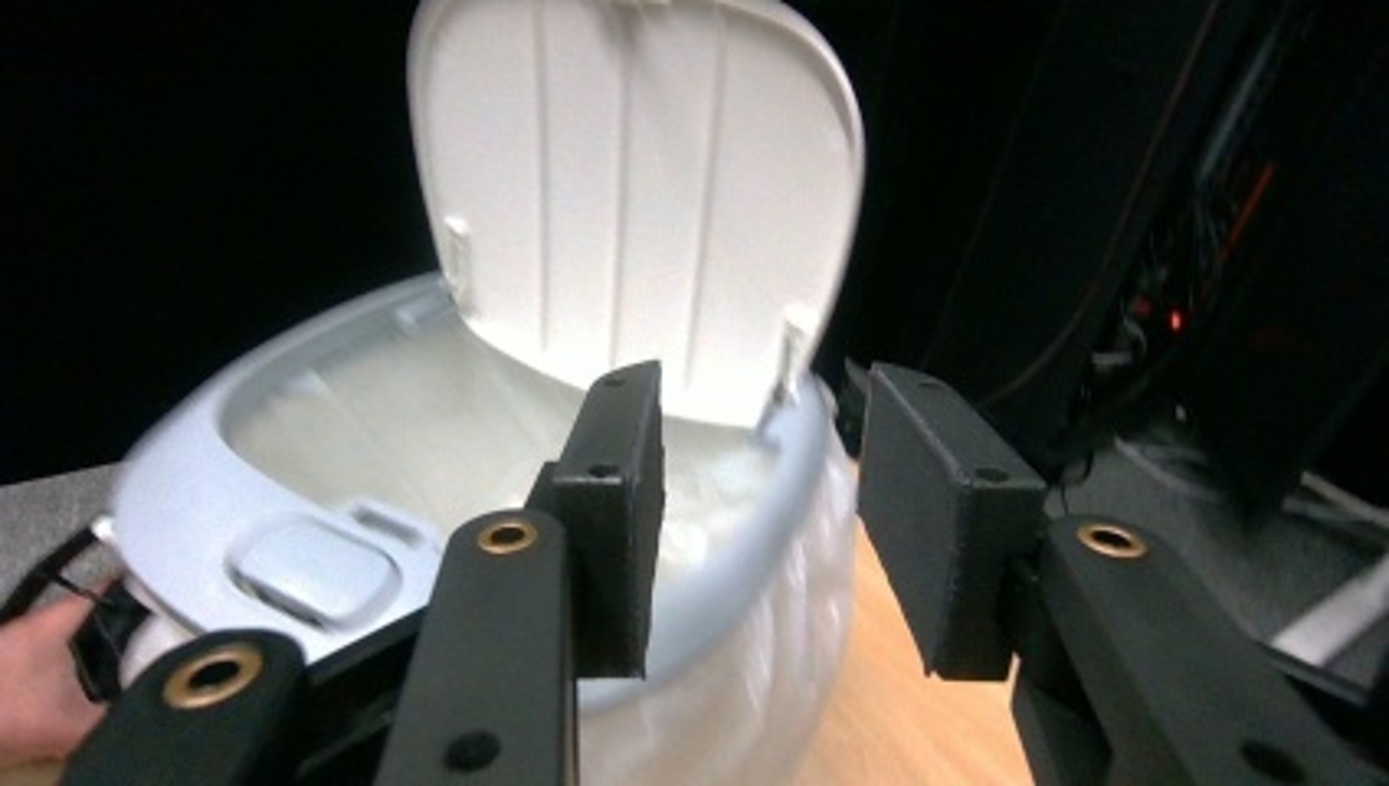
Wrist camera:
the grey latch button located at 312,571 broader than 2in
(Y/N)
N
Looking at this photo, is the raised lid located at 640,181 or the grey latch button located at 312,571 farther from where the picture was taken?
raised lid
